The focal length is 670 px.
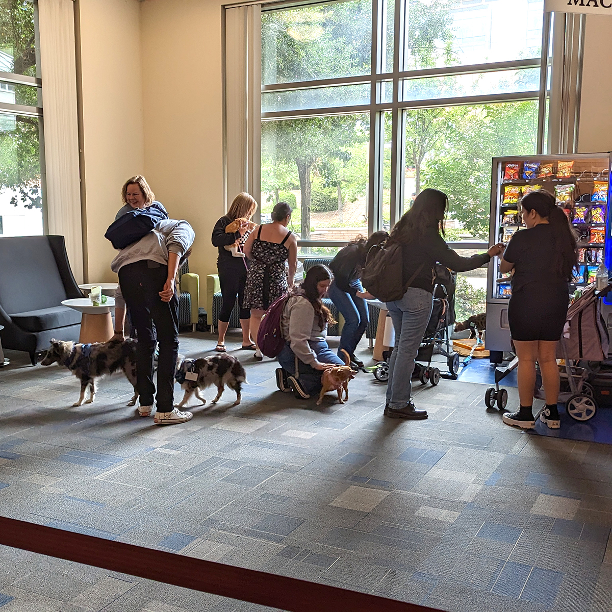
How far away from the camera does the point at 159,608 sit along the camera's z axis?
7.20ft

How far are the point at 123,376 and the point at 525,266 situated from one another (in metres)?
3.41

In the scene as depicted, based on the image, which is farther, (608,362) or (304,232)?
(304,232)

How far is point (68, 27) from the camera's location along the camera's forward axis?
25.1ft

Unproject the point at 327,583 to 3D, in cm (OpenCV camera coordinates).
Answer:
(8, 98, 235)

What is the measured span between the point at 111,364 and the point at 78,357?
9.5 inches

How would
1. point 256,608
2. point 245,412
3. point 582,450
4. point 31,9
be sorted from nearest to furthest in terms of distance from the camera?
point 256,608 < point 582,450 < point 245,412 < point 31,9

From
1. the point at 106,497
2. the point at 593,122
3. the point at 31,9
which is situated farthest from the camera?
the point at 31,9

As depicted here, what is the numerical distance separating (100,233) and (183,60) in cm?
245

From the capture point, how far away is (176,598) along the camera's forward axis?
7.42 ft

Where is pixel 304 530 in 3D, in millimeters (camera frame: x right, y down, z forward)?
(-5, 931, 2756)

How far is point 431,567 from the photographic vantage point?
8.05 feet

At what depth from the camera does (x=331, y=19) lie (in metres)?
7.87

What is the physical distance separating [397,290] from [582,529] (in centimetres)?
185

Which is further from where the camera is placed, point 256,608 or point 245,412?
point 245,412

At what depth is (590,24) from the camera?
618 centimetres

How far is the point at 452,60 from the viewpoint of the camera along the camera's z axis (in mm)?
7223

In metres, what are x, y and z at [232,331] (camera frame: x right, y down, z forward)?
(-0.86, 0.30, 7.80)

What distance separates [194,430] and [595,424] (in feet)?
8.57

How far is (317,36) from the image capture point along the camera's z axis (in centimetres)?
798

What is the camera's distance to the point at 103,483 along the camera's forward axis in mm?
3268

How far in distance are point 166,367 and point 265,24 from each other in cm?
561

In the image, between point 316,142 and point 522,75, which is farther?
point 316,142
